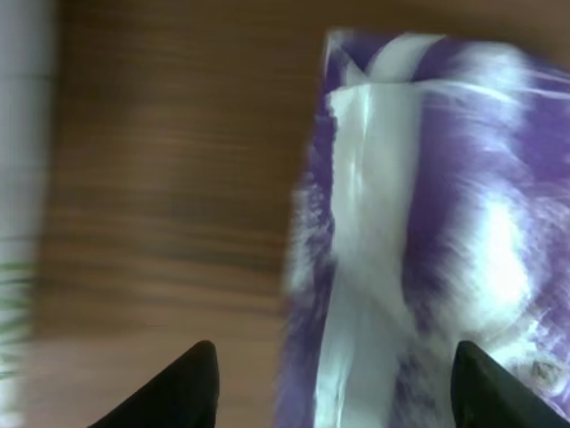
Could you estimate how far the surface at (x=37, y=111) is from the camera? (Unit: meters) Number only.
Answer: 0.184
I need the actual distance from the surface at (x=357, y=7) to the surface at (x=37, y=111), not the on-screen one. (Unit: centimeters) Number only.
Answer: 14.0
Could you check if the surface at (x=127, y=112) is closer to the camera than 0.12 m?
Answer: no
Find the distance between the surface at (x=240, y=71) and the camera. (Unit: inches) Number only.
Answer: 6.9
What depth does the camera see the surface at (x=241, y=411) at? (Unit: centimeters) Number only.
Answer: 19.6
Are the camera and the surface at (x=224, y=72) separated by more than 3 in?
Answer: yes
